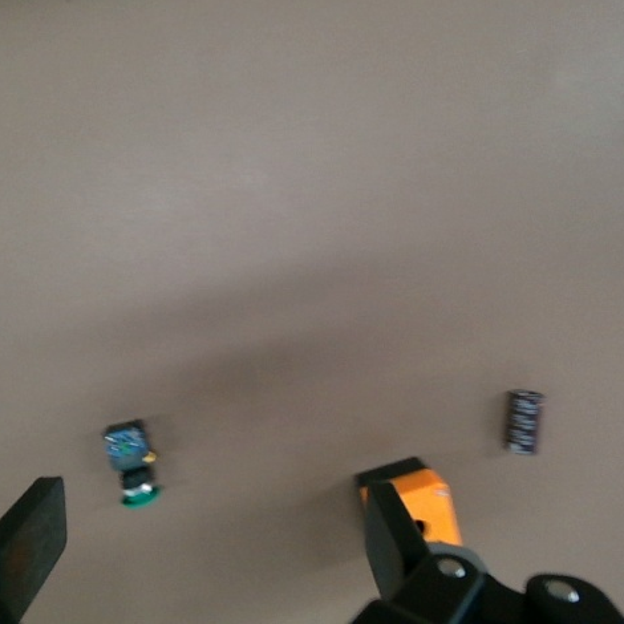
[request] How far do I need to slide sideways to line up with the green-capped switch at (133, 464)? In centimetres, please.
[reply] left: 10.2 cm
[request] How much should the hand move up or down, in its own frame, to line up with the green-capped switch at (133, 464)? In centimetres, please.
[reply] down: 12.7 cm
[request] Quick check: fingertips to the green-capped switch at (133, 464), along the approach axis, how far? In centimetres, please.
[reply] 31.5 cm
